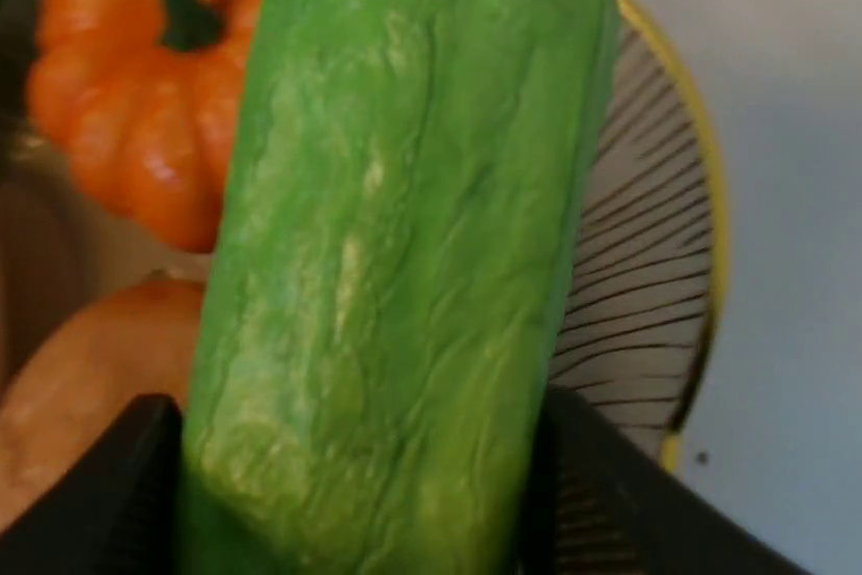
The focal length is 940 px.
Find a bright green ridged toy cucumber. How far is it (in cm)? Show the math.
Position in the image: (404, 192)
Edges: (228, 181), (573, 244)
Apparent span = sqrt((573 - 228)**2 + (244 - 181)**2) = 351 px
Real span ~ 3.8 cm
Depth = focal length * real span / apparent span = 940 * 3.8 / 351 = 10.2 cm
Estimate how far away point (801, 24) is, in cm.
23.9
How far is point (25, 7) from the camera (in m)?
0.242
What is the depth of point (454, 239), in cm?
9.5
